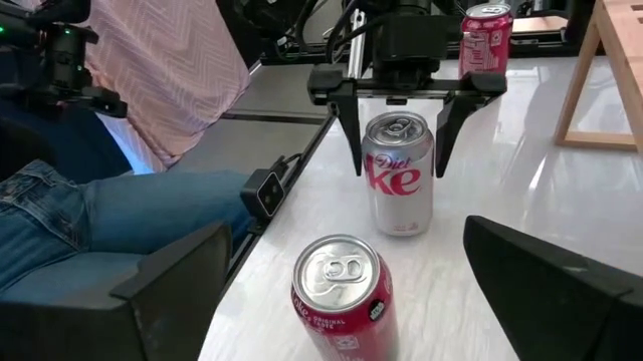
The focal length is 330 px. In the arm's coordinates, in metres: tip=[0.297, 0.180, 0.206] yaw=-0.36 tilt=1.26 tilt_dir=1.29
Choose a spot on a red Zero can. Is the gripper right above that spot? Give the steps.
Red Zero can: at (343, 287)
Spot straight below the gripper: below the image
Gap right in the image ≈ -0.017 m
Gap up in the image ≈ 0.037 m
Image right, in the arm's axes = (cos(yaw), sin(yaw)) = (cos(-0.36), sin(-0.36)) = (0.936, -0.352)
Image up, in the arm's axes = (-sin(yaw), cos(yaw)) = (0.352, 0.936)
Move = gap right × image right + gap up × image up = -0.017 × (0.936, -0.352) + 0.037 × (0.352, 0.936) = (-0.003, 0.041) m
Goal = tip + move = (0.297, 0.180) + (-0.003, 0.041) = (0.294, 0.221) m
Distance to move = √((-0.003)² + 0.041²) = 0.041 m
Lined up (within 0.02 m)? 0.041 ≥ 0.02, so no
